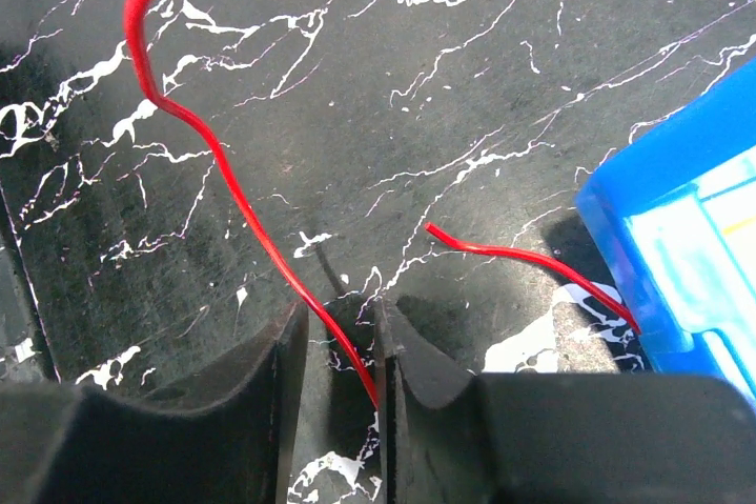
**The blue bin at (691, 203), left or right of the fingertips, and how much? Give it in inches. Reply in plain English.**
Close to 2.9in right.

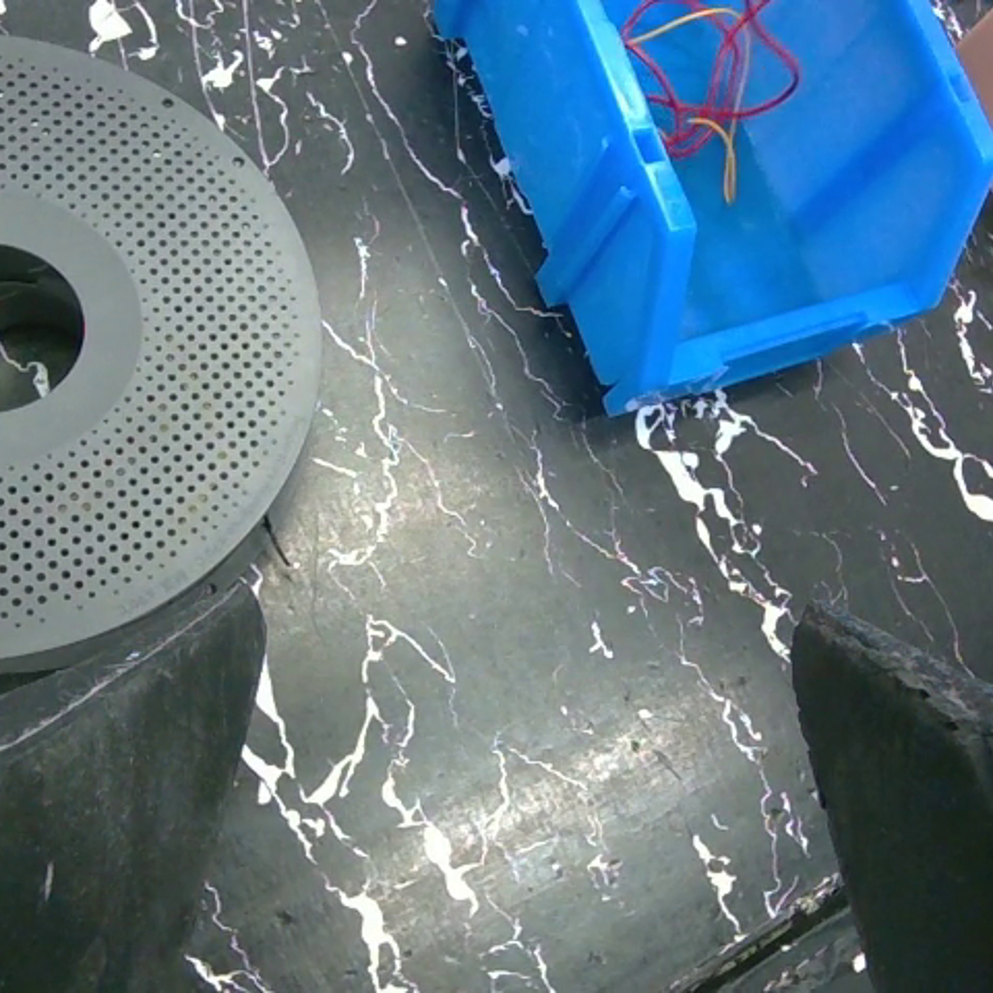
**The blue bin at (716, 290), left or right of the fingertips, and how much? Give it in inches. Reply in plain English.**
Close to 3.4in right.

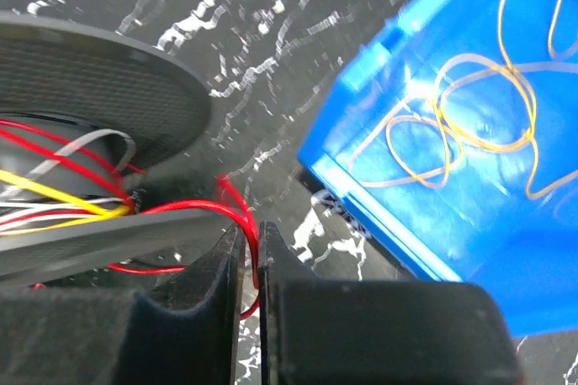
**The blue bin at (538, 250), left or right of the fingertips, and how much? Give it in inches. Reply in plain English.**
Close to 6.4in right.

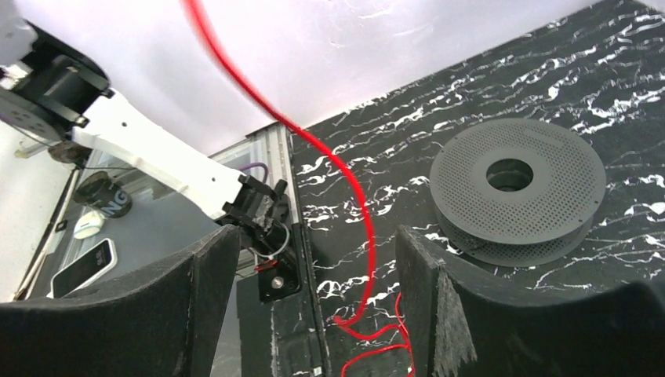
**The grey perforated spool at (518, 172), left or right of the fingertips, and how much? Give it in inches. Reply in plain English.**
Close to 10.1in right.

